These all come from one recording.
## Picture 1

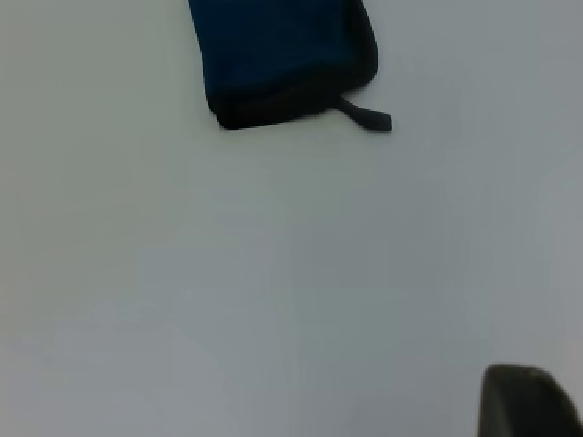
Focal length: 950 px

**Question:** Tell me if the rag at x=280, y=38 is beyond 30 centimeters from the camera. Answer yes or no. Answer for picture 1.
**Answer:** Yes

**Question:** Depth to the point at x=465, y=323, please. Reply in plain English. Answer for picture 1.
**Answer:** Roughly 50 centimeters.

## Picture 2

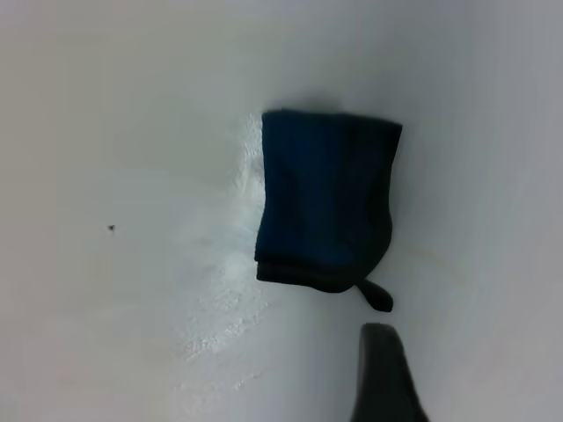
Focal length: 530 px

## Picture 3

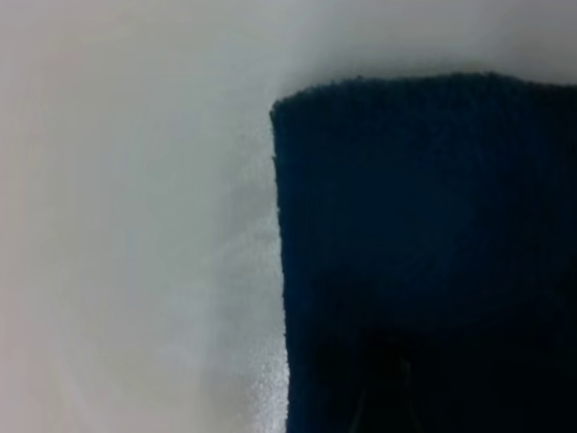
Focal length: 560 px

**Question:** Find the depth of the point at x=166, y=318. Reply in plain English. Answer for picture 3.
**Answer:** Depth: 14 centimeters.

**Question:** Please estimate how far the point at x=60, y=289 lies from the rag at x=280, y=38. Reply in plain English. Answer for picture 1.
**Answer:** roughly 20 centimeters

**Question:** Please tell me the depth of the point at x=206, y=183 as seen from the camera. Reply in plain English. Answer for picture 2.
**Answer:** It's about 38 centimeters away.

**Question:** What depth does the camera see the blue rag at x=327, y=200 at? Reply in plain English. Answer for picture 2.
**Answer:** The blue rag at x=327, y=200 sits about 37 centimeters away.

